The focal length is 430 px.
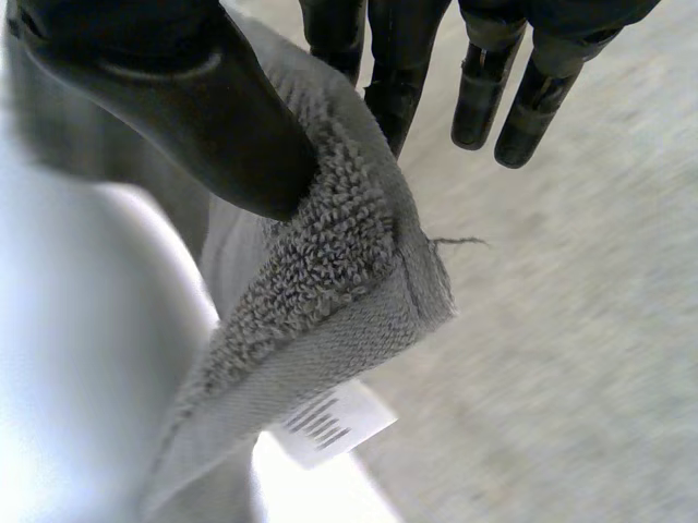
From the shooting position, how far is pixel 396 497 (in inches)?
22.37

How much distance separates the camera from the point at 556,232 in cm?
55.0

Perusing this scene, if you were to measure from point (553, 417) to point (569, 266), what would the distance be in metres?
0.188

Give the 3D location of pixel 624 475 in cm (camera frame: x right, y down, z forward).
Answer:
(31.9, 24.9, 48.5)

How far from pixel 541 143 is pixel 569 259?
161mm

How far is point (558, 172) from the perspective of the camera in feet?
1.836

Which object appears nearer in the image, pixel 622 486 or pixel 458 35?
pixel 622 486

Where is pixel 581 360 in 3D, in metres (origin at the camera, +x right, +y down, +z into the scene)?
(0.287, 0.124, 0.518)

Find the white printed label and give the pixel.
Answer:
(326,423)

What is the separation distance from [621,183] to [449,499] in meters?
0.455

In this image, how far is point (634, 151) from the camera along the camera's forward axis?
20.95 inches

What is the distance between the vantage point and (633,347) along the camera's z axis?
1.647ft

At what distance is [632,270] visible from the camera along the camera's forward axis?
51.4 centimetres

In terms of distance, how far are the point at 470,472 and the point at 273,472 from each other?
0.852ft

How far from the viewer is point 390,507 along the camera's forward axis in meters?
0.568

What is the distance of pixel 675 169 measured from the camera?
1.686 feet
